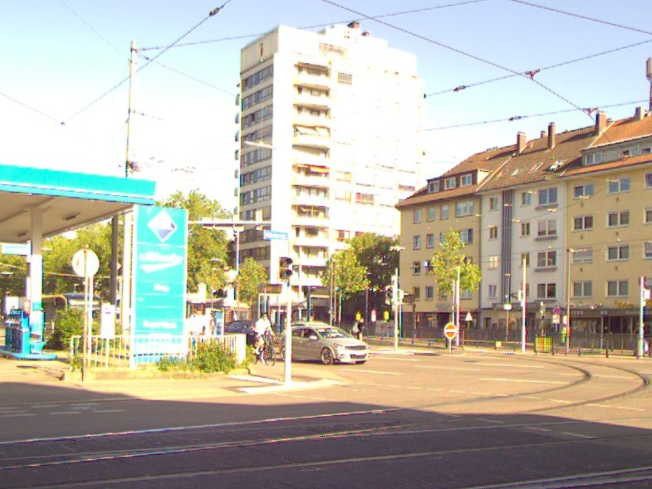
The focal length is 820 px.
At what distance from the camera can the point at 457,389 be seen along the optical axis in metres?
15.7

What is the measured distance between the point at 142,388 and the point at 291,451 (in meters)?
8.20

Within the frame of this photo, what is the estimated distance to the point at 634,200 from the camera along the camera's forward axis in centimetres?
6881

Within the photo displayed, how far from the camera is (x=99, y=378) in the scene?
1664 cm

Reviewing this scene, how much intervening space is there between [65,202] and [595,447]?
20716 mm

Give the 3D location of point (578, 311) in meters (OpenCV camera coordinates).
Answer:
(22.73, 6.01, 75.52)

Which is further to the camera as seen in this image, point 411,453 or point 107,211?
point 107,211

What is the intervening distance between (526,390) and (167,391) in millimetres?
6842

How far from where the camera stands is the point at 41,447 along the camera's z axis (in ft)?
25.9

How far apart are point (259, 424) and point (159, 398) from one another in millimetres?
4397

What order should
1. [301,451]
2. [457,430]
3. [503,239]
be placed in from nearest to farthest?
[301,451], [457,430], [503,239]

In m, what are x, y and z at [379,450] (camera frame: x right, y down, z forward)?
(0.54, 2.03, 8.27)

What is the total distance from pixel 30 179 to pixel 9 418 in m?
12.8

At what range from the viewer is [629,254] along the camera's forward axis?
68913 mm

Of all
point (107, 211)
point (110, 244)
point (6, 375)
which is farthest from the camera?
point (110, 244)

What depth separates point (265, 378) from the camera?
18.4 metres

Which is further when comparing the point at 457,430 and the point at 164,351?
the point at 164,351

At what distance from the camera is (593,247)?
71791 millimetres

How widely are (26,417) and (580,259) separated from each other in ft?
221

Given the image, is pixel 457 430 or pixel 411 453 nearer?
pixel 411 453

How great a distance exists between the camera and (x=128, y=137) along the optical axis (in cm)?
3245

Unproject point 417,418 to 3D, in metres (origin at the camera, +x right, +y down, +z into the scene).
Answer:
(1.23, 2.28, 11.10)

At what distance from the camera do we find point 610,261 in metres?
70.2
